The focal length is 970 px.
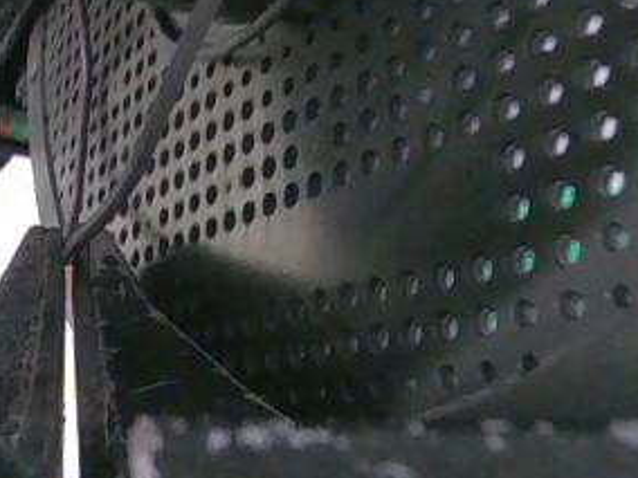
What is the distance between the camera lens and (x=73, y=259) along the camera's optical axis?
129mm

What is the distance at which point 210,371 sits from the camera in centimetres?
9.2

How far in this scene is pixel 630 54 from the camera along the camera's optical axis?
85 mm

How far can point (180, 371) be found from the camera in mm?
91

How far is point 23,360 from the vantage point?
9.0 cm

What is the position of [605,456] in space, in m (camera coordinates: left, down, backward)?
(-0.010, 0.008, -0.039)

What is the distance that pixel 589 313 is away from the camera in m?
0.08

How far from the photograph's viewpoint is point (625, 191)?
3.29 inches

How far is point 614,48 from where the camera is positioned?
8.7 cm

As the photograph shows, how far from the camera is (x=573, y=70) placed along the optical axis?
0.293 feet
